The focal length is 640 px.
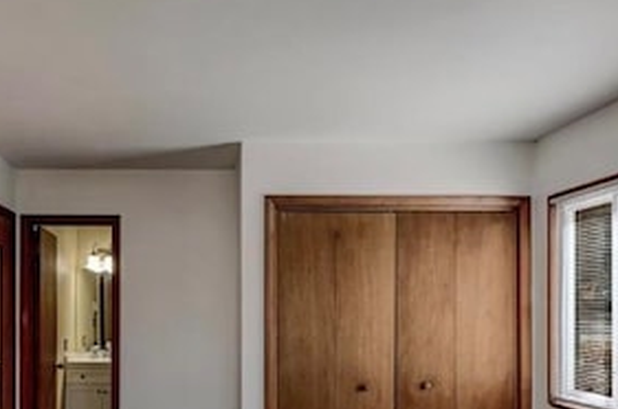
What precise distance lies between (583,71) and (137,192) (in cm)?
292

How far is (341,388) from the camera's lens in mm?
3908

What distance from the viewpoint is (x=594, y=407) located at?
11.8ft

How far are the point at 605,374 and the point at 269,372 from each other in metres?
1.81

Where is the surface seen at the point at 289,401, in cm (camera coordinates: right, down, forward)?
(-13, 122, 385)

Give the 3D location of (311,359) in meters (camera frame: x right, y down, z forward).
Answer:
(0.00, 0.97, 3.90)

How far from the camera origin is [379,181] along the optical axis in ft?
13.5

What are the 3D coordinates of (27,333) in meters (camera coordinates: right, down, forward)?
(-2.09, 0.95, 4.37)

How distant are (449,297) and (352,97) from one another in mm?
1537

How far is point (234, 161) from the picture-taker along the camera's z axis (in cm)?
451

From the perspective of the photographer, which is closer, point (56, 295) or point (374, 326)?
point (374, 326)

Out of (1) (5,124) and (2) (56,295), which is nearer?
(1) (5,124)

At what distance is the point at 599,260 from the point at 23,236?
3706mm

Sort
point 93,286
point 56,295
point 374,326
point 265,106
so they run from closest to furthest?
1. point 265,106
2. point 374,326
3. point 56,295
4. point 93,286

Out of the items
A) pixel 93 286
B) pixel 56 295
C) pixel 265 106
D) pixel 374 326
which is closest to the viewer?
pixel 265 106

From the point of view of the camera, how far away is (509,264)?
4202 millimetres

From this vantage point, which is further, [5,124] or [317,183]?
[317,183]

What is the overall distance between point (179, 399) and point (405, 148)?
7.69 ft

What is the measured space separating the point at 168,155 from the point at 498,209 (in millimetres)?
2121

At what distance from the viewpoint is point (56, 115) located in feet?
10.7

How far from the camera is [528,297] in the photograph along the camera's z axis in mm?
4161

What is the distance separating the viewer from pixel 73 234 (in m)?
6.27

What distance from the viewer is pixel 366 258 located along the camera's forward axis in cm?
404
